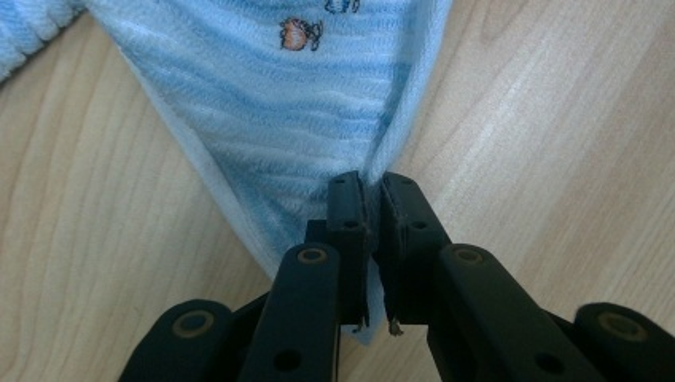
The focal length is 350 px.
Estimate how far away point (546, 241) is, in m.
0.120
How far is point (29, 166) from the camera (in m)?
0.119
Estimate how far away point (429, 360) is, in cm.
13.0
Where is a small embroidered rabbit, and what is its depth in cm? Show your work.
Location: (301, 32)
Edges: (280, 34), (320, 34)
Span in the image = 320 - 280 = 40 px
Actual span: about 1.1 cm
Distance = focal length * actual span / span in the image = 350 * 1.1 / 40 = 9.6 cm
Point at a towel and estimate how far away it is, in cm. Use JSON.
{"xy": [284, 81], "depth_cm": 9.5}
